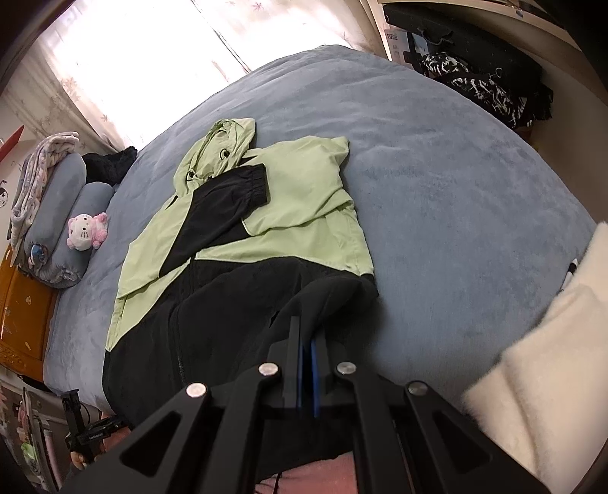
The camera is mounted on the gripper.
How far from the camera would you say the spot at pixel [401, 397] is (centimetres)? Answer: 6.4 cm
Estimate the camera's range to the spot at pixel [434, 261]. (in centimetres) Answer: 21.5 cm
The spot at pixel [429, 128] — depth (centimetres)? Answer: 31.9 cm
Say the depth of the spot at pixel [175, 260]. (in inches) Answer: 15.2 in
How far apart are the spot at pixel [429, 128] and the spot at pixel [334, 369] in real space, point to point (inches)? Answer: 16.5 in
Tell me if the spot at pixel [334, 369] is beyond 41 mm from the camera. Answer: Yep
